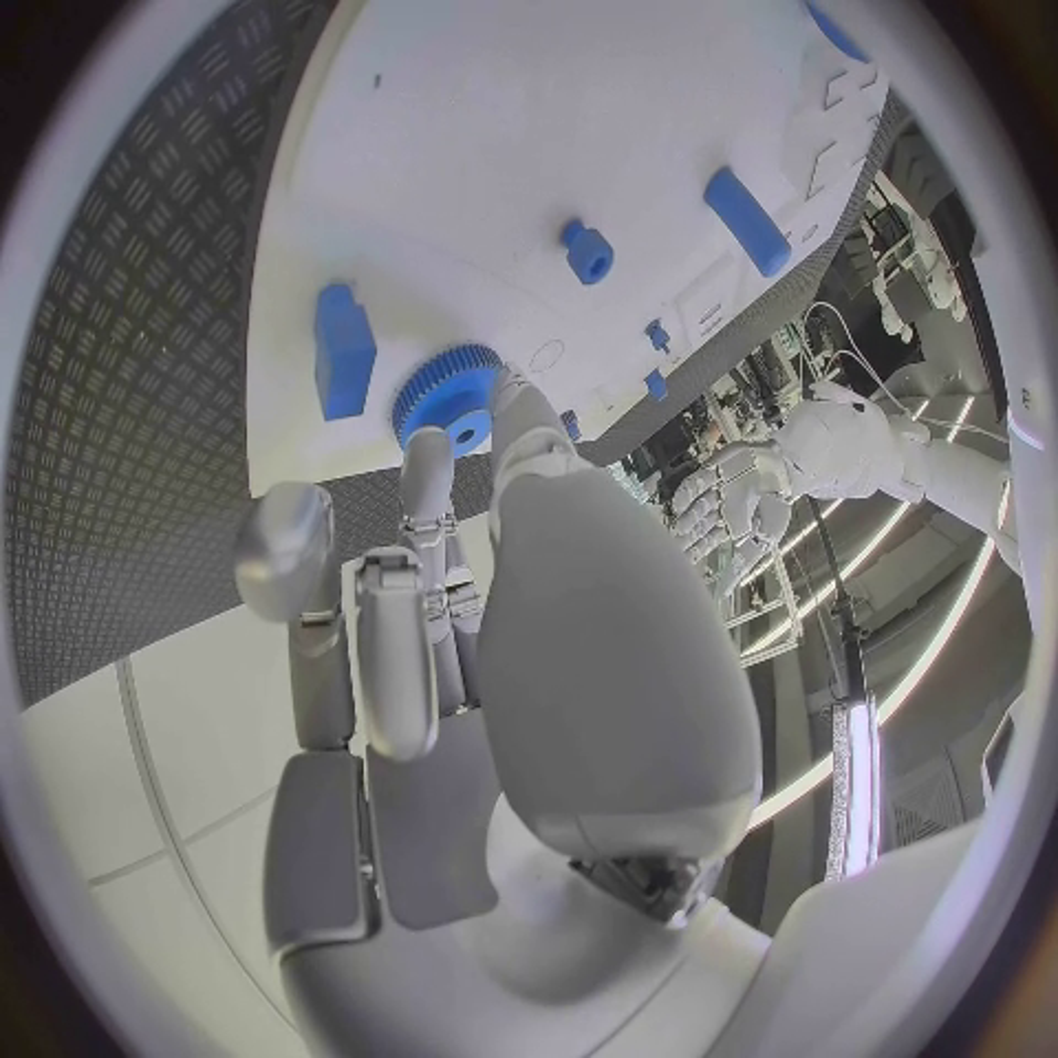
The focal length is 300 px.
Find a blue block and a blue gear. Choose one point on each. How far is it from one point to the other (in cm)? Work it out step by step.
Blue block: pixel (347, 351), depth: about 5.8 cm
Blue gear: pixel (450, 391), depth: about 12.0 cm
Offset across the image: about 1.8 cm
Depth offset = 12.0 - 5.8 = 6.2 cm
Straight-line distance = sqrt(offset across the image^2 + depth offset^2) = sqrt(1.8^2 + 6.2^2) = 6.5 cm
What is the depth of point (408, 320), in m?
0.092
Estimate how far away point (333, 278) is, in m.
0.063
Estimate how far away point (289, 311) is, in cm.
6.2
